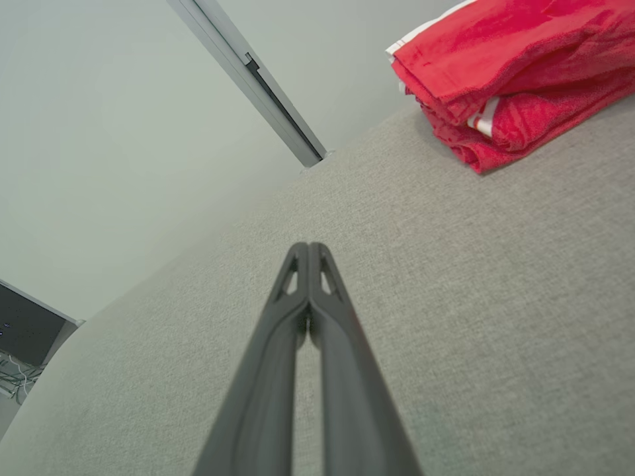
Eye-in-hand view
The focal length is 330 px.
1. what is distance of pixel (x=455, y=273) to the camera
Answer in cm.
19.6
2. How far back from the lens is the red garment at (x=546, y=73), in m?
0.202
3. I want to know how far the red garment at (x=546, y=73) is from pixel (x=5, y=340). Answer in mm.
2457
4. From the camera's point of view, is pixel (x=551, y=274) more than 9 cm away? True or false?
True.
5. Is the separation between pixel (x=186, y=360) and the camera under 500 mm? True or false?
True.
